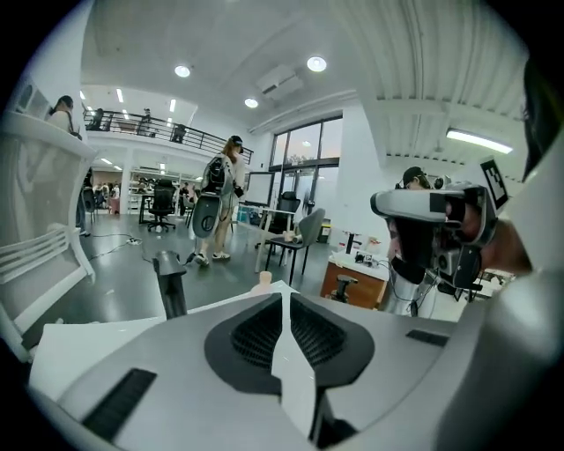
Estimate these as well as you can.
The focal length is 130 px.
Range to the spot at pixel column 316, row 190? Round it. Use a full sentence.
The spot at pixel column 316, row 190 has a depth from the camera of 15ft.

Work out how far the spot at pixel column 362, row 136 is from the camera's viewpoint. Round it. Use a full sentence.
The picture puts the spot at pixel column 362, row 136 at a depth of 10ft.

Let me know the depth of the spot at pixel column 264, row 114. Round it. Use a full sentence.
Looking through the camera, the spot at pixel column 264, row 114 is about 18ft away.

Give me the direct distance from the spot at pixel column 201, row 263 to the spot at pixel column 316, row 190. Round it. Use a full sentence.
As the crow flies, the spot at pixel column 201, row 263 to the spot at pixel column 316, row 190 is 14ft.

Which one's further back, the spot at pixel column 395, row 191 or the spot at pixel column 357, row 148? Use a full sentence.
Comparing the spot at pixel column 395, row 191 with the spot at pixel column 357, row 148, the object at greater depth is the spot at pixel column 357, row 148.

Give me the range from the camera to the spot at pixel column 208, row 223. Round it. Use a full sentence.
From where the picture was taken, the spot at pixel column 208, row 223 is about 4ft away.

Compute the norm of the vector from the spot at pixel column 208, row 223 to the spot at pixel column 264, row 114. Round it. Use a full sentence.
The distance separating the spot at pixel column 208, row 223 and the spot at pixel column 264, row 114 is roughly 23ft.

